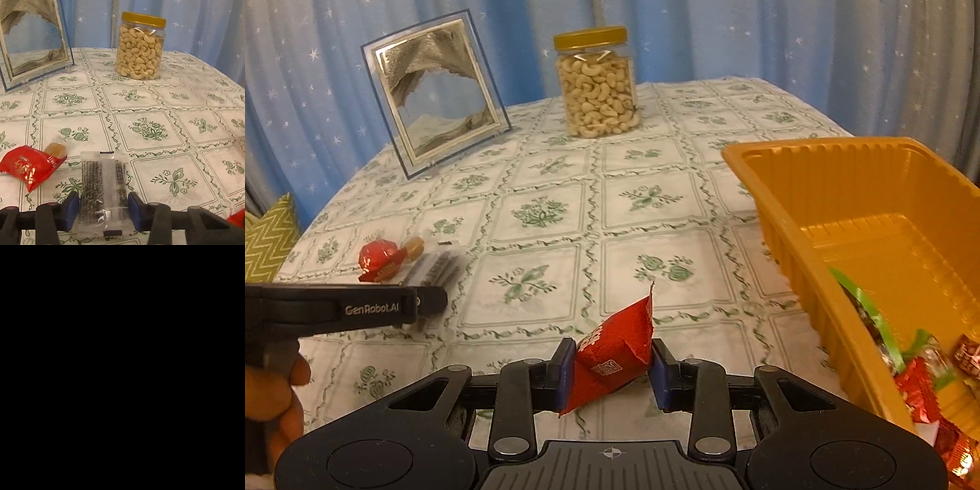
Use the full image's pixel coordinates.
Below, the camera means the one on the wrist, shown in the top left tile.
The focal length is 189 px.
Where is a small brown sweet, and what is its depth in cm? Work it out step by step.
Position in the image: (56, 149)
Edges: (47, 145), (67, 155)
Span in the image = √((67 - 47)² + (155 - 145)²) = 22 px
True span ≈ 2.5 cm
Depth = focal length · true span / span in the image = 189 · 2.5 / 22 = 21.5 cm
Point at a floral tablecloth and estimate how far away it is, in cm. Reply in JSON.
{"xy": [146, 126], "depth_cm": 25.1}
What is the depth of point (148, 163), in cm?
20.6
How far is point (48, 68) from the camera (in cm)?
33.6
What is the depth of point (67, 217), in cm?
9.9
